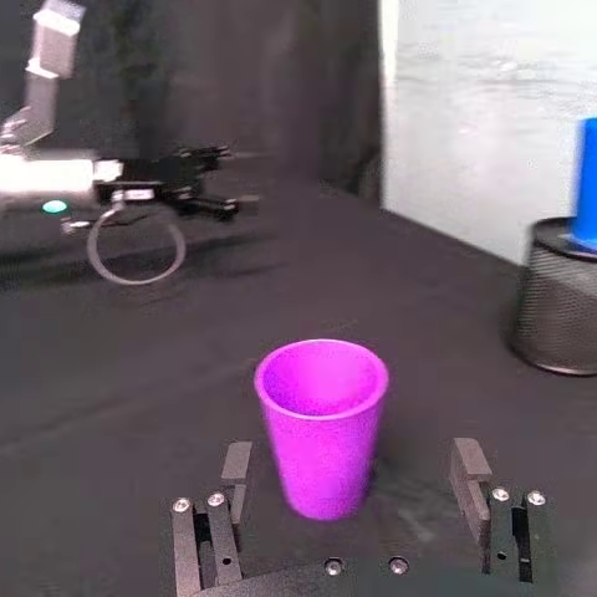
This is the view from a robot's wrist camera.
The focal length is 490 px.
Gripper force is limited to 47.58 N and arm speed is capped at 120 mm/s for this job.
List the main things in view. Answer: Purple cup, gripper fingers, another robot arm, mesh container, blue object
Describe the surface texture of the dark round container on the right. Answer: It has a fine mesh texture.
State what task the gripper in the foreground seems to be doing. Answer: It seems to be lining up to grasp the cup in front of it.
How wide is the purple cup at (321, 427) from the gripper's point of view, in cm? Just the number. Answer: 5.6
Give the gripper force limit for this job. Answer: 47.58 N
